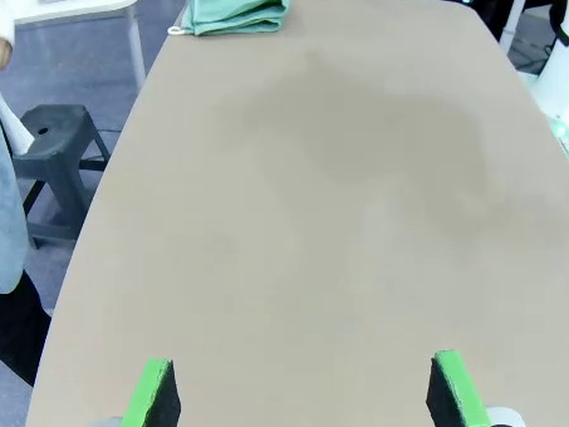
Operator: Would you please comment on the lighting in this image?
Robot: The scene is brightly lit, with soft shadows falling across the surface.
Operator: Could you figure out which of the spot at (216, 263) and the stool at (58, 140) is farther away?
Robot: The stool at (58, 140)
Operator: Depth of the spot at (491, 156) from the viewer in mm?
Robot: 541 mm
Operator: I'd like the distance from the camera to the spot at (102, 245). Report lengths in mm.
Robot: 432 mm
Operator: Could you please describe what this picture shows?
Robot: A mostly bare beige tabletop is seen from above, with a folded green cloth at its far edge, two green-and-black gripper fingertips at the bottom, and a grey stool and part of a person to the left.
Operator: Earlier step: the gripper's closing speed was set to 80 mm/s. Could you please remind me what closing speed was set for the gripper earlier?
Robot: The gripper's closing speed was set to 80 mm/s.
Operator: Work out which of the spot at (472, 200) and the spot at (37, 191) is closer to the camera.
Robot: The spot at (472, 200)
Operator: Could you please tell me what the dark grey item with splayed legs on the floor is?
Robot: A stool
